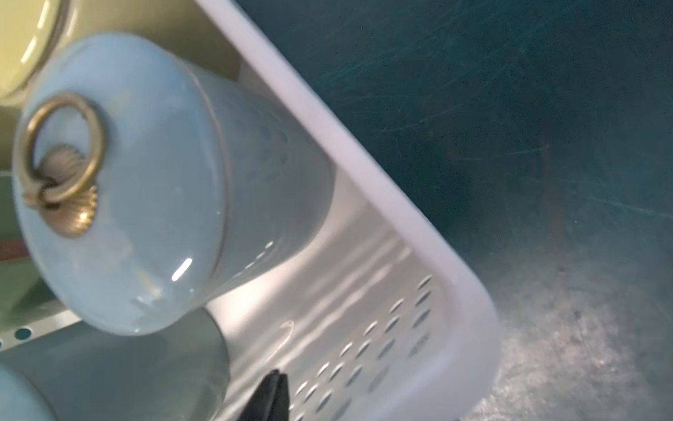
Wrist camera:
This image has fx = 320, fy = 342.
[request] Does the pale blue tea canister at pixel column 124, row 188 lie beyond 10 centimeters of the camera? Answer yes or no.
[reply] No
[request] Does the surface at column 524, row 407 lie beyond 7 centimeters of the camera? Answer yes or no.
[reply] Yes
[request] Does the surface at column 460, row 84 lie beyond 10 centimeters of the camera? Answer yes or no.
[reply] Yes
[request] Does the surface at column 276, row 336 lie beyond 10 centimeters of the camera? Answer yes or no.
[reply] Yes
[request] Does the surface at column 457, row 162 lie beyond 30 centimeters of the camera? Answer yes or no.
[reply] No
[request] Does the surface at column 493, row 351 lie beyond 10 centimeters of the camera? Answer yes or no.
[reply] No
